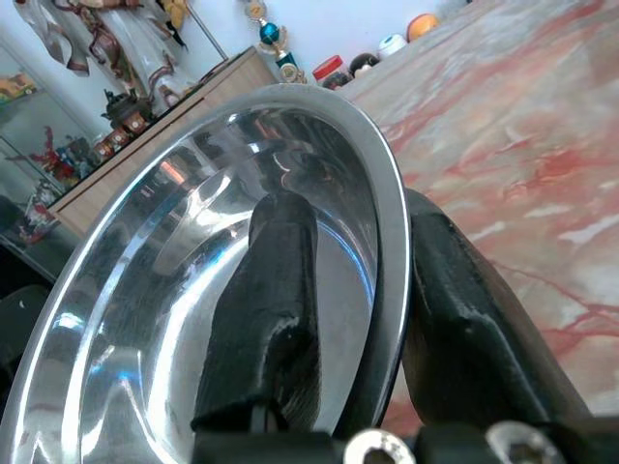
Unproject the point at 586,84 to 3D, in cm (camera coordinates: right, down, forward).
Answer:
(21.2, -11.0, 29.4)

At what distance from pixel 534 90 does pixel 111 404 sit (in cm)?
38.0

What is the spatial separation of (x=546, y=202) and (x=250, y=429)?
8.82 inches

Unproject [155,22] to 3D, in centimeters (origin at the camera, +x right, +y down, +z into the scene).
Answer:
(-52.1, -70.0, 131.4)

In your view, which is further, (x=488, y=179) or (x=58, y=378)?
(x=488, y=179)

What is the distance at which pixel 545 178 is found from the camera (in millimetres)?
240

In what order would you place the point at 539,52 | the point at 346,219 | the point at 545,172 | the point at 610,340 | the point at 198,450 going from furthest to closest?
1. the point at 539,52
2. the point at 545,172
3. the point at 610,340
4. the point at 346,219
5. the point at 198,450

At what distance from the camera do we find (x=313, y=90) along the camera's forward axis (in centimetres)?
11.2

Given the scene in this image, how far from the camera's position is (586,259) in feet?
0.593

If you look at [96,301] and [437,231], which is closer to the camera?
[437,231]

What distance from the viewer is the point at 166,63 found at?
4.267ft

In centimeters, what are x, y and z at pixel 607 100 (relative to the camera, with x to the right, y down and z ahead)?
(20.4, -8.8, 26.3)

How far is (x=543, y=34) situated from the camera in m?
0.427

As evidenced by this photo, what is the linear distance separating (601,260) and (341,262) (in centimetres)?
13.5

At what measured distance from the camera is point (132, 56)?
1277 mm

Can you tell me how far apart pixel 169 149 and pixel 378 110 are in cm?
49.6

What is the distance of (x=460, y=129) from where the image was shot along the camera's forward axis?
1.202ft

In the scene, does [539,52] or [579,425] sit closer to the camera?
[579,425]

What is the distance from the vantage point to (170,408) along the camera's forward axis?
144 mm

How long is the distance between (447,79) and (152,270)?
47.7 cm

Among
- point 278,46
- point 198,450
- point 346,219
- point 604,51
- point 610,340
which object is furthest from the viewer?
point 278,46

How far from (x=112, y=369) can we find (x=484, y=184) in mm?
252

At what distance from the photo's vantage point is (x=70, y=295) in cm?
15.1
